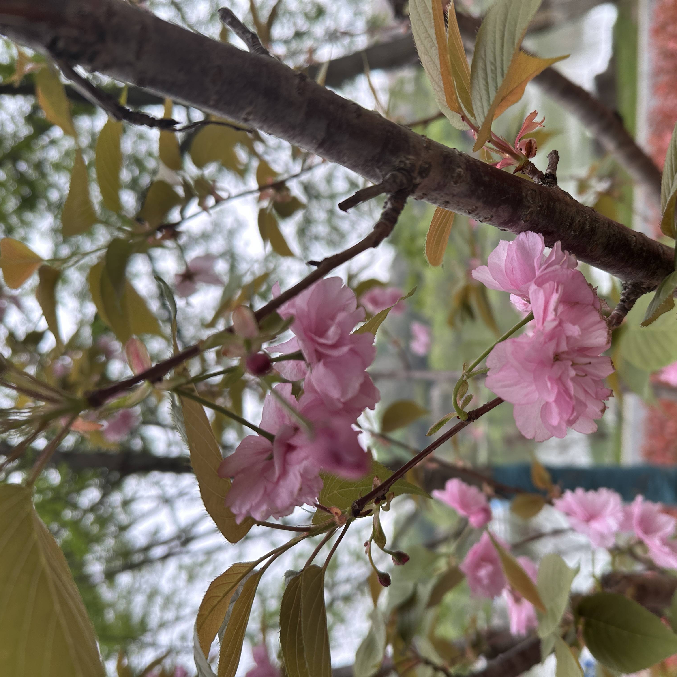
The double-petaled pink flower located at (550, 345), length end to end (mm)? 72 millimeters.
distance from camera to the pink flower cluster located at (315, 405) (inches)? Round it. I'd say 8 inches.
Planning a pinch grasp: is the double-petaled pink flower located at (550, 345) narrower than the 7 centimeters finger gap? yes
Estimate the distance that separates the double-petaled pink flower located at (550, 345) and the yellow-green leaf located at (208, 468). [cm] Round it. I'd say 13 centimeters.
